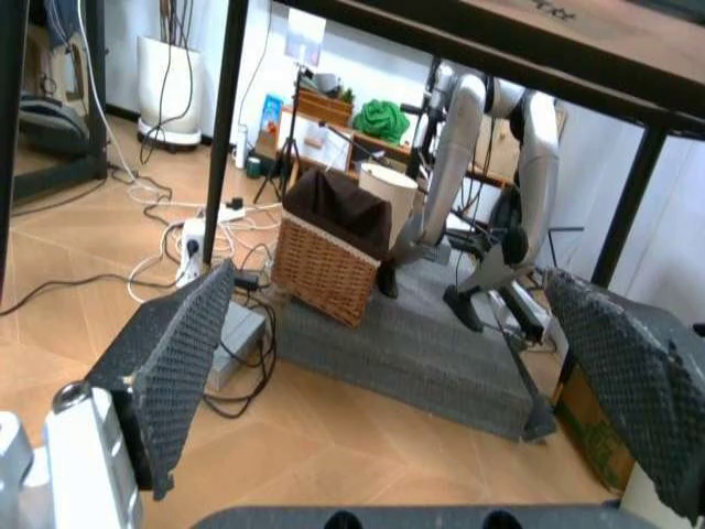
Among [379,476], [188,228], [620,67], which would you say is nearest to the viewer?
[620,67]

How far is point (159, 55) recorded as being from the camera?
2145mm

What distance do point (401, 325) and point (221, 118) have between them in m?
0.723

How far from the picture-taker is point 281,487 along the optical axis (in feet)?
2.519

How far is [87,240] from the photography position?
4.221 feet

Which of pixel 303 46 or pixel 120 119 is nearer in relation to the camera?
pixel 303 46

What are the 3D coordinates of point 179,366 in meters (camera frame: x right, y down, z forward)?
(-0.040, 0.018, 0.084)

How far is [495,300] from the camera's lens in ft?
5.377

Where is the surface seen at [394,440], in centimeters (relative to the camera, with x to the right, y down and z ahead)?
(11.8, 35.0, 95.4)

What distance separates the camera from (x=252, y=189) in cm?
223.5

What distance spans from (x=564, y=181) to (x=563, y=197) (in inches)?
3.08

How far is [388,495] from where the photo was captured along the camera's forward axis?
820 mm

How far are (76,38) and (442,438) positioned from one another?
249.4 centimetres

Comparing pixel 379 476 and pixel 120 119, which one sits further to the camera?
pixel 120 119

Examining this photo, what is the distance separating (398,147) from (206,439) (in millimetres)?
1881

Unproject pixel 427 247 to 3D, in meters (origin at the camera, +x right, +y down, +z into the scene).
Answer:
(0.244, -0.044, 1.134)

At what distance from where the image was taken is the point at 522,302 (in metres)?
1.527

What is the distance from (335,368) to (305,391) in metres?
0.109

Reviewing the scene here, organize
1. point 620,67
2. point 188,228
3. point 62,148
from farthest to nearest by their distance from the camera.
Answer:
1. point 62,148
2. point 188,228
3. point 620,67

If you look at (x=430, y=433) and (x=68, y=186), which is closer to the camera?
(x=430, y=433)

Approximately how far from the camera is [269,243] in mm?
1690

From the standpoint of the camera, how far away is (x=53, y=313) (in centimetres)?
97.1

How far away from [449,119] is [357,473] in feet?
2.511
